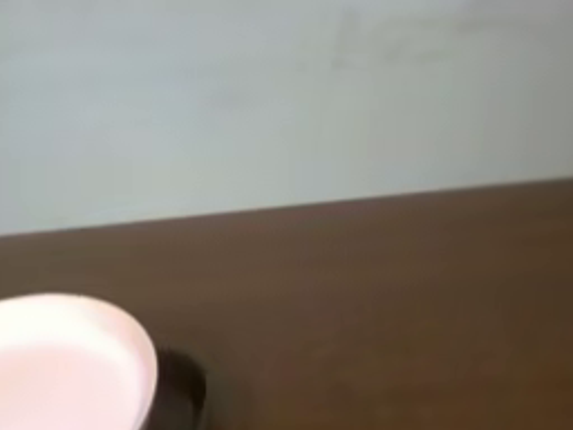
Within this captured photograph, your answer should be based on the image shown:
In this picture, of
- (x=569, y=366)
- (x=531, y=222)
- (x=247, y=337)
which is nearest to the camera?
(x=569, y=366)

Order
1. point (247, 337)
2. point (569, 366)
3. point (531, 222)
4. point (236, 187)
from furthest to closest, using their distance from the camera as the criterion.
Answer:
point (236, 187) > point (531, 222) > point (247, 337) > point (569, 366)

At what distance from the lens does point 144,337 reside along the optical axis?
40.1 cm

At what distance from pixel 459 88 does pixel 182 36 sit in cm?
22.1

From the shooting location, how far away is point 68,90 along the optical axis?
601 millimetres

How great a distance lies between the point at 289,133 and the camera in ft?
1.983

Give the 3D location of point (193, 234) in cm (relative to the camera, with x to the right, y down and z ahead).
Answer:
(-7.7, 1.6, 60.3)

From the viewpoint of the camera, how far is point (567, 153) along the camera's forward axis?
595 millimetres

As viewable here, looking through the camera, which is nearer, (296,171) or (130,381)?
(130,381)

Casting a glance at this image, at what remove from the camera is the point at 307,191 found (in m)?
0.625

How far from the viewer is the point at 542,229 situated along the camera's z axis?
1.727 ft

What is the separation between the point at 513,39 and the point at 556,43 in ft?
0.107

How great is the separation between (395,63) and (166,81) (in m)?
0.182

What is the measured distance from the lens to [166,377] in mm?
422

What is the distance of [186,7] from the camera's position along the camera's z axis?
56.7cm

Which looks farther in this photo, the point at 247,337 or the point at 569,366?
the point at 247,337

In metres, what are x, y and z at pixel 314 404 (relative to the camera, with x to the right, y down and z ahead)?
(0.015, 0.102, 0.384)

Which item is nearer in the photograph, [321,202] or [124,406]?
[124,406]

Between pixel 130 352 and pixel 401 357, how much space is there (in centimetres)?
15.4

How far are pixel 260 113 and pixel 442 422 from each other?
320mm

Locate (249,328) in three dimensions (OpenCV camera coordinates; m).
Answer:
(-0.024, 0.073, 0.461)

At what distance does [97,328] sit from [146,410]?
0.090 meters

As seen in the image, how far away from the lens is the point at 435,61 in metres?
0.572
